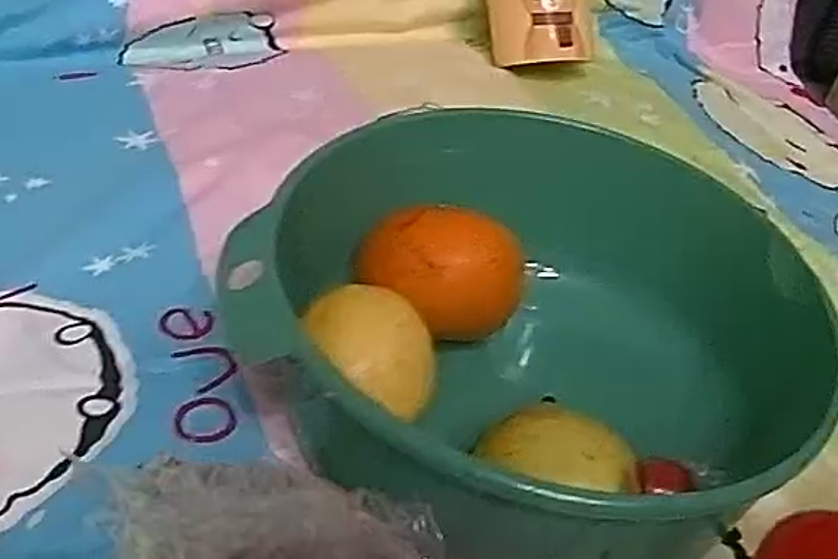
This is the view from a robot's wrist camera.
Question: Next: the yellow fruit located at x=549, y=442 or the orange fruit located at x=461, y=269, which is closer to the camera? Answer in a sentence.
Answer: The closer one is the yellow fruit.

